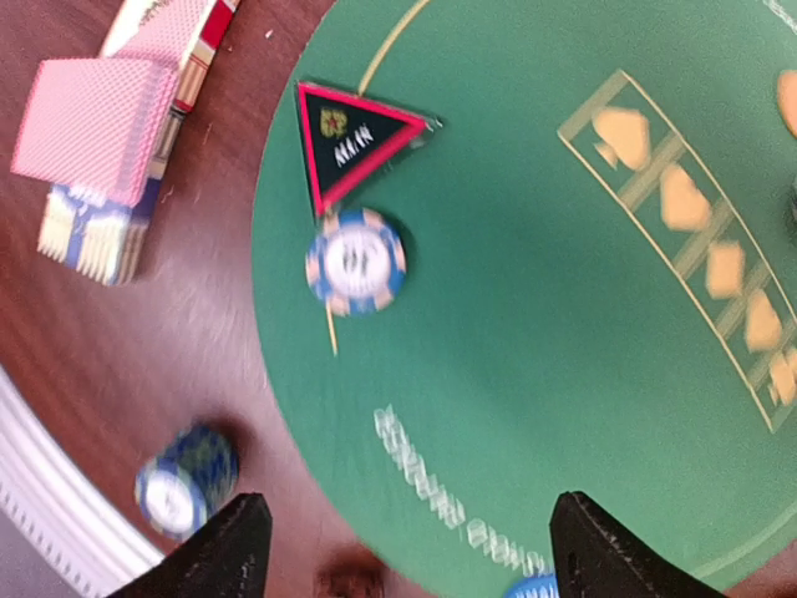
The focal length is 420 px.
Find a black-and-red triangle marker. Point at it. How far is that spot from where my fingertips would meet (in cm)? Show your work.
Where the fingertips would meet: pixel (411, 522), depth ≈ 9.2 cm
Black-and-red triangle marker: pixel (353, 133), depth ≈ 17.0 cm
Forward = object depth − fingertip depth = 17.0 − 9.2 = 7.8 cm
Right of the fingertips ≈ -2.4 cm
Down from the fingertips ≈ -12.3 cm
Total distance = √(forward² + right² + down²) = √(7.8² + (-2.4)² + (-12.3)²) = 14.8 cm
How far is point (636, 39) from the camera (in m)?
0.169
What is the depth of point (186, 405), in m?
0.198
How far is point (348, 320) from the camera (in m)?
0.188
